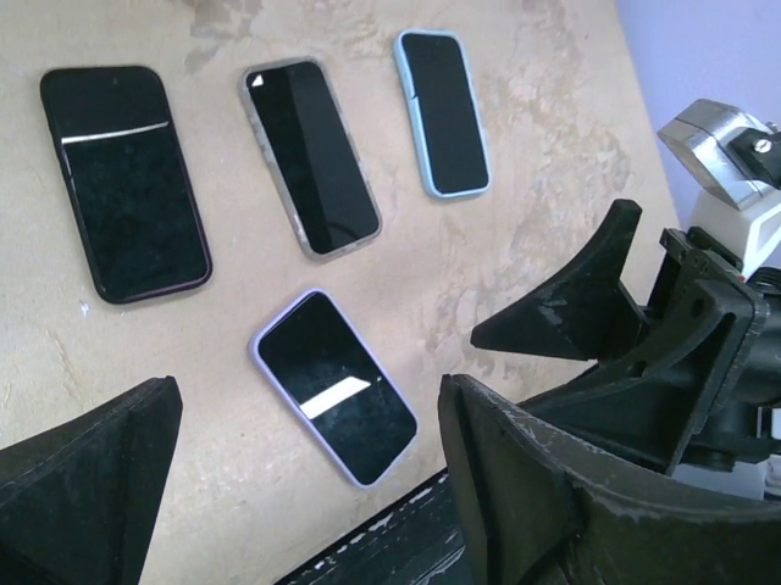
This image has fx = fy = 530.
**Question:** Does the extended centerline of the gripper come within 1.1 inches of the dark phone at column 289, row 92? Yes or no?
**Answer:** No

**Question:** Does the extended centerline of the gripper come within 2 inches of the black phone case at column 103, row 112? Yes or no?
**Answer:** No

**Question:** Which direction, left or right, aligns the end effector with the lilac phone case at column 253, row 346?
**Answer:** Left

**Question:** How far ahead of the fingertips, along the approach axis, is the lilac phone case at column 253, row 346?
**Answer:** 5.6 inches

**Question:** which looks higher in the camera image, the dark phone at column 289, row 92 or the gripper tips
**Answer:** The dark phone at column 289, row 92

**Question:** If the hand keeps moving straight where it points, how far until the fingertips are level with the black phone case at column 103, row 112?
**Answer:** 9.0 inches

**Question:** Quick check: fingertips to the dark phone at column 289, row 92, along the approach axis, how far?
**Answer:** 12.0 inches

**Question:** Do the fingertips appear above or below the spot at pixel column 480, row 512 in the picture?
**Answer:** Above

